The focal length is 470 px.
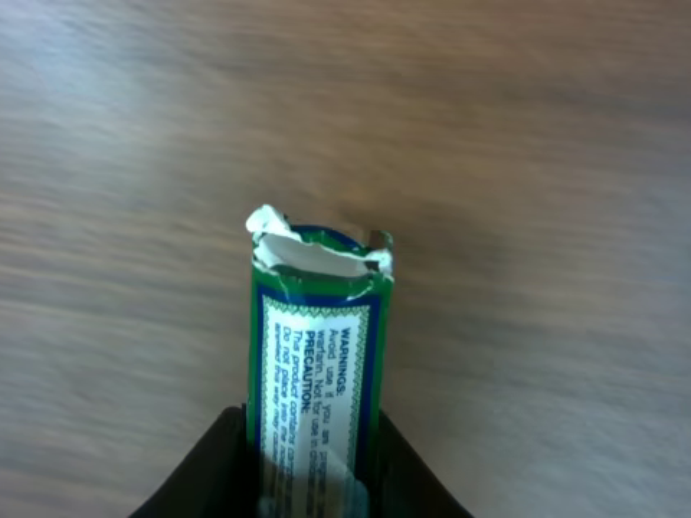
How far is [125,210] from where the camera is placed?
12.0 cm

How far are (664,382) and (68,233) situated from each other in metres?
0.164

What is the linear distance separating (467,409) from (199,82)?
11.1cm

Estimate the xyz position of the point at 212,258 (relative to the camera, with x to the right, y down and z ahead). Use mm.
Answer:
(-36, 0, 123)

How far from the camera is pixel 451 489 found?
0.461 ft

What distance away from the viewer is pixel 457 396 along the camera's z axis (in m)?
0.132

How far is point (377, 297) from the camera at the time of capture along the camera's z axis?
69 millimetres

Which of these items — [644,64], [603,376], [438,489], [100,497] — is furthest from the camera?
[100,497]

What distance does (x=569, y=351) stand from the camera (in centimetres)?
12.6

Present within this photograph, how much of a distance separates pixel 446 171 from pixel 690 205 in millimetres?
56

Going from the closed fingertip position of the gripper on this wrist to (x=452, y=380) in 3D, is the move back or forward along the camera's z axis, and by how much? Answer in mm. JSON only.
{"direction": "forward", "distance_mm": 36}

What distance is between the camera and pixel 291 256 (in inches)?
2.63

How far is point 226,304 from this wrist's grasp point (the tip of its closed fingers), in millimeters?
46

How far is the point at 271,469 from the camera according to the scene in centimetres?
7.2

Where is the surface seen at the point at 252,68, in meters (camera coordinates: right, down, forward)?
(-0.022, -0.045, 0.109)

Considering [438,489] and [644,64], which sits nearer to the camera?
[438,489]

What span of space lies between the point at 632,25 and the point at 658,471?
11.5cm

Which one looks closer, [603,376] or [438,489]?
[438,489]

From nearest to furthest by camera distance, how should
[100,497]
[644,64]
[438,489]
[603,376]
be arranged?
[438,489]
[644,64]
[603,376]
[100,497]

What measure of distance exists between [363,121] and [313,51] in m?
0.020

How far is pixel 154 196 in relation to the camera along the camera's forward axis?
11.9 cm

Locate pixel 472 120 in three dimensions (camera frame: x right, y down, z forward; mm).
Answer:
(29, -32, 111)

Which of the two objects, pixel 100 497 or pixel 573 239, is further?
pixel 100 497

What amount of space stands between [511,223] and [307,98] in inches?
2.28

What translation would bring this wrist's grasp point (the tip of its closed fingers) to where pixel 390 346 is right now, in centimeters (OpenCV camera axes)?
(2.1, -1.1, 3.4)

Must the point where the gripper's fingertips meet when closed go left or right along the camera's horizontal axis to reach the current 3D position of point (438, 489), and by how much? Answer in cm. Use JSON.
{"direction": "right", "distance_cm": 2.1}

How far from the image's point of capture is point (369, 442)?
0.244 feet
